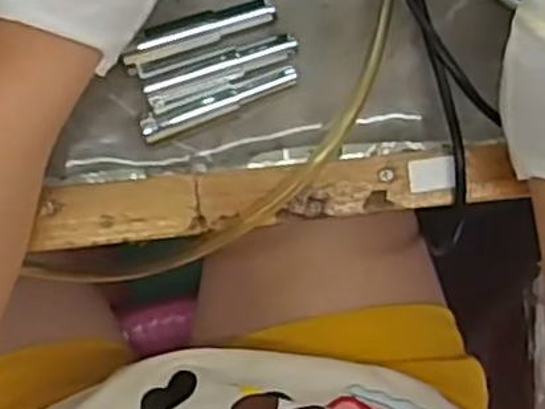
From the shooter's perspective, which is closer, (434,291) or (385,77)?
(385,77)

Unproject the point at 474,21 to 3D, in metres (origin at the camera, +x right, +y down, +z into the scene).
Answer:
(0.106, -0.096, 0.441)

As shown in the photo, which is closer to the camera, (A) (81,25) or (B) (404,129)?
(A) (81,25)

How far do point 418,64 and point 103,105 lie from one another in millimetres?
161

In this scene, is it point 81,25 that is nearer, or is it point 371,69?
point 81,25

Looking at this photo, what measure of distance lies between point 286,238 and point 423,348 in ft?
0.391

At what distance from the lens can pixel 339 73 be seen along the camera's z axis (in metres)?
0.439

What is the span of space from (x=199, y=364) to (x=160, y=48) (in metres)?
0.178

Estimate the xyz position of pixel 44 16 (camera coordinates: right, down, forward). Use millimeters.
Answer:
(-88, -73, 340)

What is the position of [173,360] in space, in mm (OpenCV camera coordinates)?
(-56, 90, 492)

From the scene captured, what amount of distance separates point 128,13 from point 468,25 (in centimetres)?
18.4

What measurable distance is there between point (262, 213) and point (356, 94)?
0.239 ft

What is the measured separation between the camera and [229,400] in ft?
1.479

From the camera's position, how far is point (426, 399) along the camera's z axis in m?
0.484

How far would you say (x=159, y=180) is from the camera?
40.9 centimetres

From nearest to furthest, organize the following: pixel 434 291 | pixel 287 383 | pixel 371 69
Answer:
pixel 371 69 < pixel 287 383 < pixel 434 291

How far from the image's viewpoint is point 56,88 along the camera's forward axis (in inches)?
13.94

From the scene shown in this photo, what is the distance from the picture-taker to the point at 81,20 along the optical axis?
345 millimetres

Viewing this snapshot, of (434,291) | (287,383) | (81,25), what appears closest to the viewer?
(81,25)

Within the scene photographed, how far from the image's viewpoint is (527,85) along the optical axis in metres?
0.355

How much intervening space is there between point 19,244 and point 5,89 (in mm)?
74

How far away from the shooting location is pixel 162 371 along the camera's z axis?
19.26 inches

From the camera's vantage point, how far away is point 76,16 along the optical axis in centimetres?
34.3
